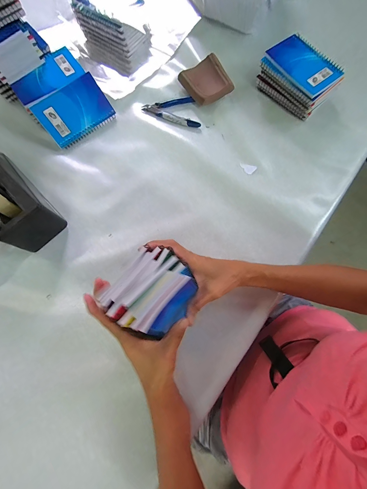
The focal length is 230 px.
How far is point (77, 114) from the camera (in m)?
0.438
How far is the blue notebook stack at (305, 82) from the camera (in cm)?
45.3
